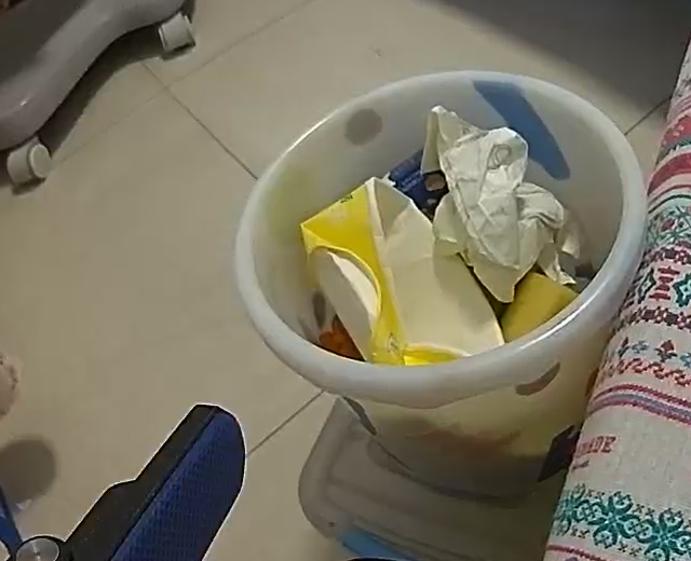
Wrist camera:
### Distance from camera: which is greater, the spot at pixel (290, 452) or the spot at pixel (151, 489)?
spot at pixel (290, 452)

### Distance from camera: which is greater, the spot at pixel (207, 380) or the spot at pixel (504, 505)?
spot at pixel (207, 380)

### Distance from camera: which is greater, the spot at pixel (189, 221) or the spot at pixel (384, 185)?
spot at pixel (189, 221)

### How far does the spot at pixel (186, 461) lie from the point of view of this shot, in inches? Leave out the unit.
3.9

